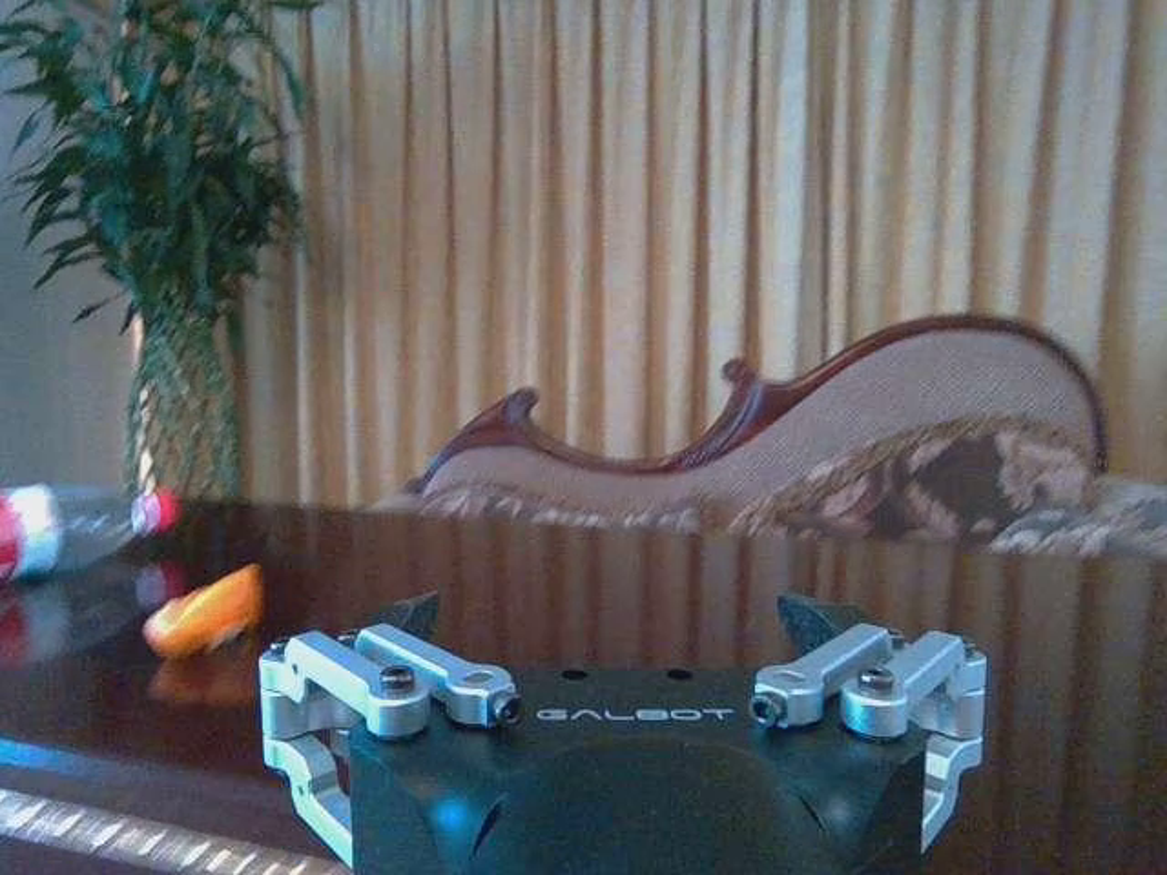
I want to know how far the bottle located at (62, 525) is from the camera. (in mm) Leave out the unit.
498

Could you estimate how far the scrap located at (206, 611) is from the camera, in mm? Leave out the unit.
374

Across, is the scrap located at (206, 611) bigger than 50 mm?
Nope

